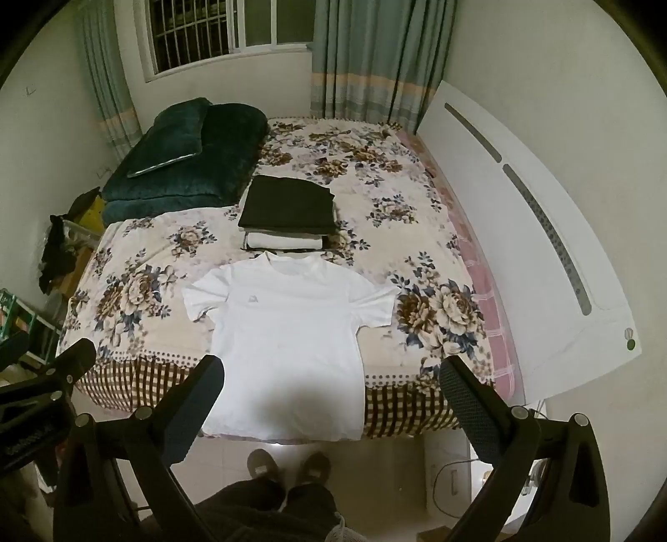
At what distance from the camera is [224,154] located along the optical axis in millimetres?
987

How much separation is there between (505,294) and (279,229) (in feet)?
3.10

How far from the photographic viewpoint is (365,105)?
1.58 meters

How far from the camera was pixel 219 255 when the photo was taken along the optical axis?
87.9cm

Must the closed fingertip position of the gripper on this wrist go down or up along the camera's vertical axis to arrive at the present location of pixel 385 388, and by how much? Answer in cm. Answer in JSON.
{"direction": "down", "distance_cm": 28.2}

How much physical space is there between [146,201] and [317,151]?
0.96 meters

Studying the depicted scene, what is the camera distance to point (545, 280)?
0.71 meters

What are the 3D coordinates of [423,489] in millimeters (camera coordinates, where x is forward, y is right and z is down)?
(899, 430, 1033)

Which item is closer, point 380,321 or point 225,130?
point 380,321

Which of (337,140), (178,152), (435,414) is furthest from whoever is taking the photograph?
(337,140)

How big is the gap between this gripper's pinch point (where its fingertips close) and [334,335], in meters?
0.66

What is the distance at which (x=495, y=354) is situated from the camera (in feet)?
2.57

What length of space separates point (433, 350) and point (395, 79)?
5.976 ft

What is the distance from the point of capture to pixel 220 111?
3.754 feet

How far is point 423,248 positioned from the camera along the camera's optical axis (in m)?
1.01

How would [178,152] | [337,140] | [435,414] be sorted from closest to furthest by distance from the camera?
1. [435,414]
2. [178,152]
3. [337,140]

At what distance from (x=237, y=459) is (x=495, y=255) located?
1540 mm

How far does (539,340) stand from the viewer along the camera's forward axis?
700 mm

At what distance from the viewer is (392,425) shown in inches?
26.26

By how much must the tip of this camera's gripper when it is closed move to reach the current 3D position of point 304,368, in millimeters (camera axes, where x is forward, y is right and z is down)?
(579, -100, 214)

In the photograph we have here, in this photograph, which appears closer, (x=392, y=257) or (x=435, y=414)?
(x=435, y=414)

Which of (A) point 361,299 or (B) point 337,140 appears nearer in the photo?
(A) point 361,299

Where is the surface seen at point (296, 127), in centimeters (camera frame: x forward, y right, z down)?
(143.1, -27.6, -102.9)

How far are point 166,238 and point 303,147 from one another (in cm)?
89.4

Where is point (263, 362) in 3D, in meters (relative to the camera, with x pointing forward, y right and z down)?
(0.701, -0.220, 0.236)

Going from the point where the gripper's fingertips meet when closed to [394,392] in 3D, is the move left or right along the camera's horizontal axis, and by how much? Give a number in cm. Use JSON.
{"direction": "right", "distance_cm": 17.2}

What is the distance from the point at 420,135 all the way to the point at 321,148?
865 mm
